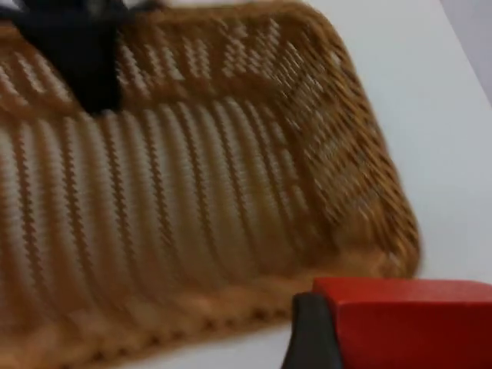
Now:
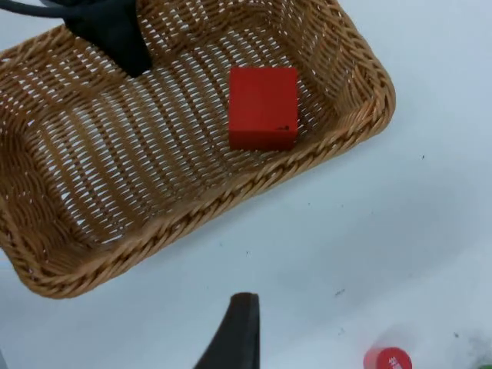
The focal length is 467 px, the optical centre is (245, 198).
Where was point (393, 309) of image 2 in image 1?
out of view
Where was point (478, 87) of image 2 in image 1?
[472, 256]
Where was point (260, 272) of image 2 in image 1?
out of view
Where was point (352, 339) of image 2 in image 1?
out of view
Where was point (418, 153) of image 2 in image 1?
hidden
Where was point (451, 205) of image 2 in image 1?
out of view
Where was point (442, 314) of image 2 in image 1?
out of view
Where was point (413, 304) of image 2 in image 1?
out of view
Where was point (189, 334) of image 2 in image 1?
out of view
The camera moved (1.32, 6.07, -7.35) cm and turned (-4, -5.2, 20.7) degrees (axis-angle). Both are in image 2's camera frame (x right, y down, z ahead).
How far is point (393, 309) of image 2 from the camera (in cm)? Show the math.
Same point in image 1: out of view, so can't triangulate
Estimated depth ≈ 46.2 cm
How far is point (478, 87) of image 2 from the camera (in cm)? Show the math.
Same point in image 1: (472, 256)
Lens distortion: small
Without the rotation = (472, 256) rotated by (4, 5.2, -20.7) degrees = (526, 130)
Disparity in x = 526 - 478 = 48 px
Pixels from centre = 526 - 245 = 281 px
Depth = (focal length × move right - pixels from centre × move ahead) / disparity = (467 × 1.32 - 281 × (-7.35)) / 48 = (616.44 - (-2065.35)) / 48 = 2681.79 / 48 = 55.9 cm
